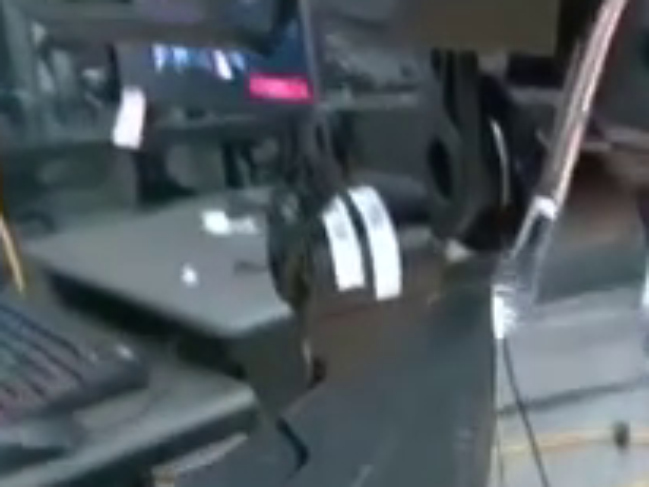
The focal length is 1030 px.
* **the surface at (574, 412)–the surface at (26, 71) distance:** 2.09 m.
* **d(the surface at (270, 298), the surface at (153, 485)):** 0.23 m.
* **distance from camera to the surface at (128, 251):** 1.54 m.
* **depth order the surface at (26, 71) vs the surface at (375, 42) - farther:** The surface at (26, 71).
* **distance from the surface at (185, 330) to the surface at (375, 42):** 1.17 m.
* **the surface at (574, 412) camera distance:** 3.09 m.
